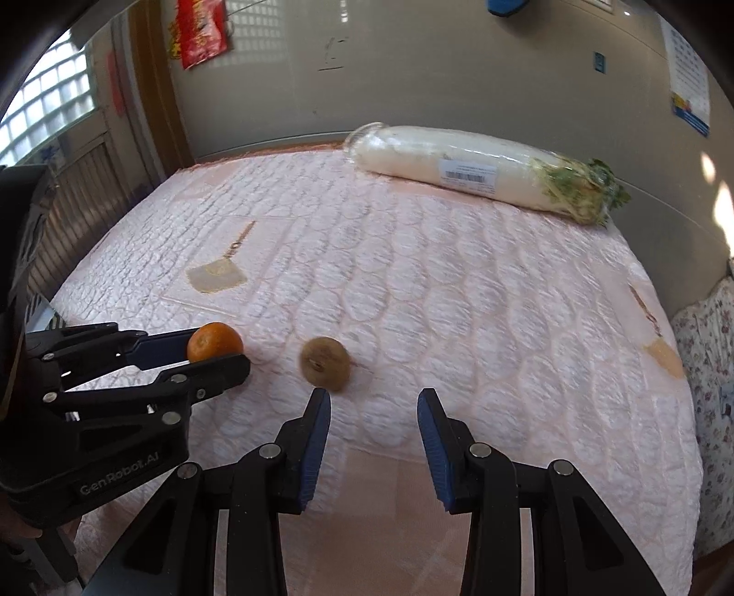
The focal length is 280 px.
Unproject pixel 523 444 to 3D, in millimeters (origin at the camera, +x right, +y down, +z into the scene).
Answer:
(79, 60, 119)

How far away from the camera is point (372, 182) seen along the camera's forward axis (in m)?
0.301

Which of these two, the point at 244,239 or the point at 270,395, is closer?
the point at 270,395

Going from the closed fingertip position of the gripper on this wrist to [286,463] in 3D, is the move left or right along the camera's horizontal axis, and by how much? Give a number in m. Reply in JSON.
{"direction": "left", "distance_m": 0.025}

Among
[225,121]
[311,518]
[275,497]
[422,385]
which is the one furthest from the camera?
[225,121]

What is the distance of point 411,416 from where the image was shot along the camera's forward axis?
13.7cm

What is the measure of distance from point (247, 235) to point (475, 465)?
0.890ft

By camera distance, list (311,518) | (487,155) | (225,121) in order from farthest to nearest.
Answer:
1. (225,121)
2. (487,155)
3. (311,518)

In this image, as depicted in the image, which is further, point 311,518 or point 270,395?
point 270,395

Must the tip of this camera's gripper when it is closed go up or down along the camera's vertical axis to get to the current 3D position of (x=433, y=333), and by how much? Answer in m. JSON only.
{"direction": "up", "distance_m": 0.032}

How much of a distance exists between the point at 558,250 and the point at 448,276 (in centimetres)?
12.3

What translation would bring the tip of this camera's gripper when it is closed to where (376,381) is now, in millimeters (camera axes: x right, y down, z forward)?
(3, -7, 22)

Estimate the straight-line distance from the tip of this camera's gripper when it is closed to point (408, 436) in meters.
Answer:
0.026

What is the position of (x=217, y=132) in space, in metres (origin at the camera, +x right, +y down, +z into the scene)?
(-0.406, -0.521, 0.547)

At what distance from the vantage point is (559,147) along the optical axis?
41.0 centimetres

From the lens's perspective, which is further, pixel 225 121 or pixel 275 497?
pixel 225 121

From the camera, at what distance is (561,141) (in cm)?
39.8

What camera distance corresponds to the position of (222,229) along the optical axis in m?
0.271

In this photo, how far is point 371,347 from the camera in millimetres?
164

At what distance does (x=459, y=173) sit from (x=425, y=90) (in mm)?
358

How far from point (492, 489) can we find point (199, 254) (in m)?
0.299

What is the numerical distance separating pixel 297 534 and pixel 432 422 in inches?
3.26

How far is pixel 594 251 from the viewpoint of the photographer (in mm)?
207

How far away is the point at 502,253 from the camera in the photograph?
8.34 inches

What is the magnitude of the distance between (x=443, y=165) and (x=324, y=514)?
0.303m

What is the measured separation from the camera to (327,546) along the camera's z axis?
9.8 centimetres

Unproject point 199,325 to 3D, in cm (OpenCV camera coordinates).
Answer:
(-12.7, 0.0, 18.6)
